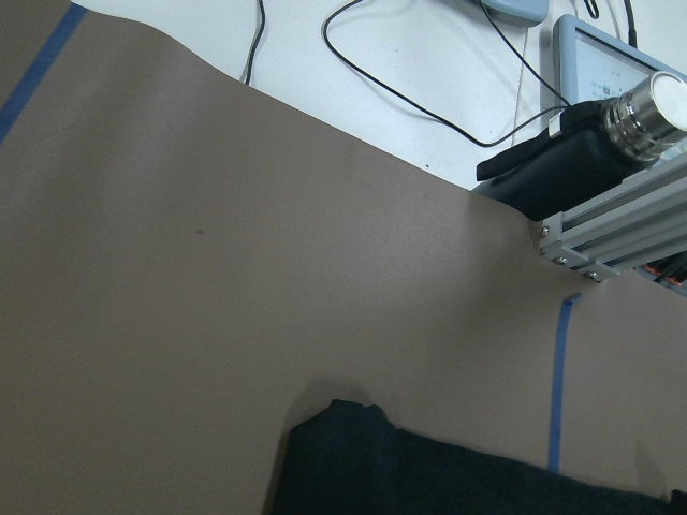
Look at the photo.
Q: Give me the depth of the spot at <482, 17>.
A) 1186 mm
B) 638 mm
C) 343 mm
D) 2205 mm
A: B
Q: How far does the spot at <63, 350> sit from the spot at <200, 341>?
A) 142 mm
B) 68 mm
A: B
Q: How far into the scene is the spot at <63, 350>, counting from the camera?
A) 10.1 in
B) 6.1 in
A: A
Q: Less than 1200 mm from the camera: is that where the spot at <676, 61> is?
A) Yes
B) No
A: A
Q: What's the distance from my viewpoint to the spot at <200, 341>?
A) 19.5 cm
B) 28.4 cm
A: B
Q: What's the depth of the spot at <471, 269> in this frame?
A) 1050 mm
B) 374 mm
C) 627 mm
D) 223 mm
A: B
